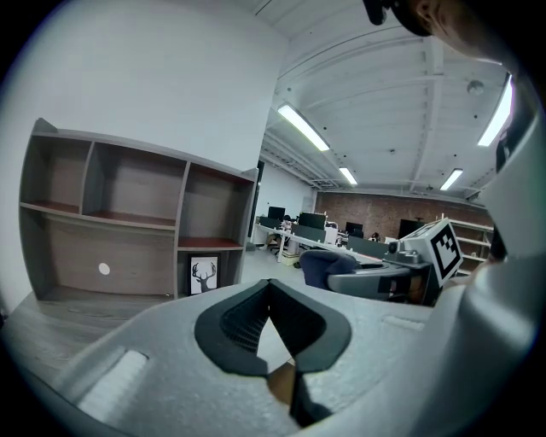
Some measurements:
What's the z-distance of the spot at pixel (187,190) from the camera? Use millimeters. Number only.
461

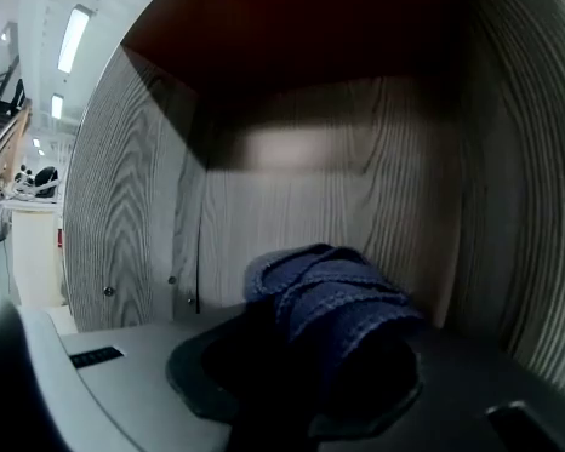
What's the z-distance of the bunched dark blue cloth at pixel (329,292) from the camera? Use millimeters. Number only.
79

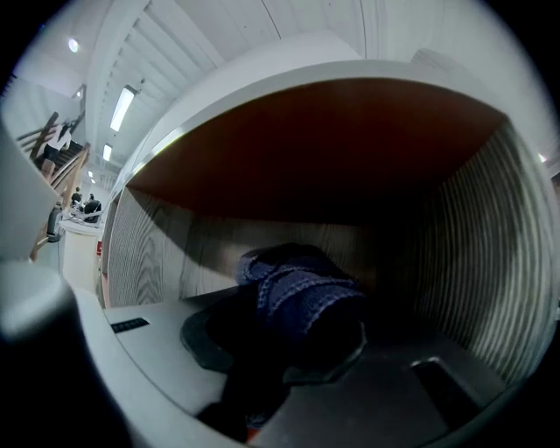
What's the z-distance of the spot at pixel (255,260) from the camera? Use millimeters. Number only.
99

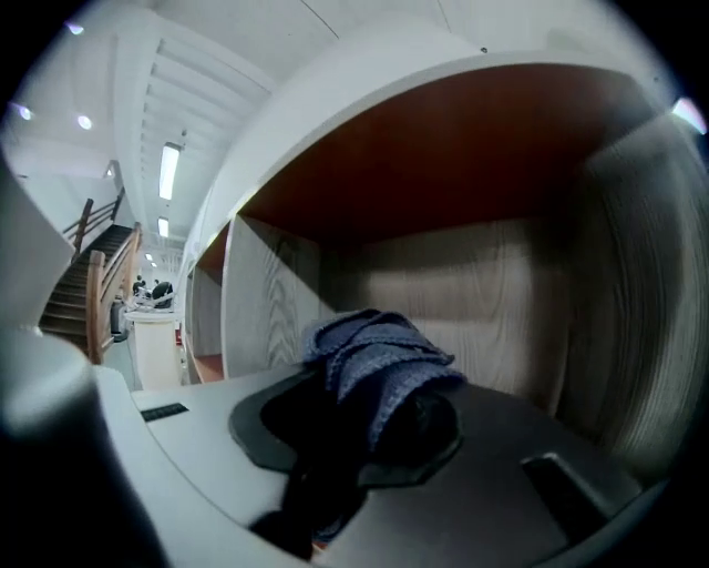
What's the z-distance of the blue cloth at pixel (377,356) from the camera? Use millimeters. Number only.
82

